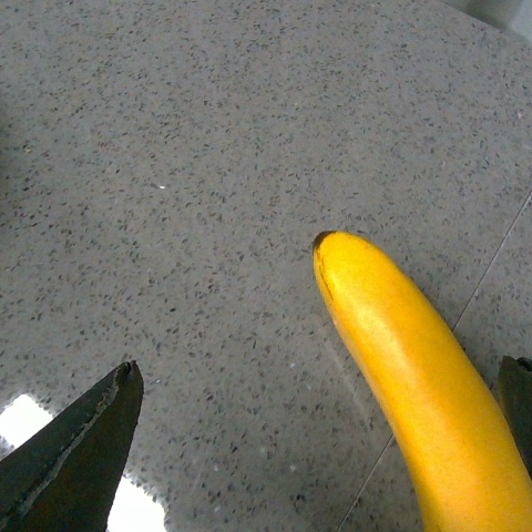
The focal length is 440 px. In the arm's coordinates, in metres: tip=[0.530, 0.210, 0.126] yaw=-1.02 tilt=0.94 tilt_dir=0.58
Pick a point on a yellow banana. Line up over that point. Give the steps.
Yellow banana: at (473, 484)
Spot straight below the gripper: (293, 415)
Offset right in the picture ≈ 0.057 m
Offset up in the picture ≈ -0.026 m
Picture right, in the arm's axes = (cos(yaw), sin(yaw)) = (cos(-1.02), sin(-1.02)) = (0.523, -0.852)
Picture up, in the arm's axes = (-sin(yaw), cos(yaw)) = (0.852, 0.523)
Move = offset right * picture right + offset up * picture up = 0.057 * (0.523, -0.852) + (-0.026) * (0.852, 0.523) = (0.008, -0.062) m
Goal = tip + move = (0.530, 0.210) + (0.008, -0.062) = (0.538, 0.148) m
Length of the move = sqrt(0.008^2 + (-0.062)^2) = 0.063 m
Lined up already (within 0.02 m)? 0.063 >= 0.02, so no
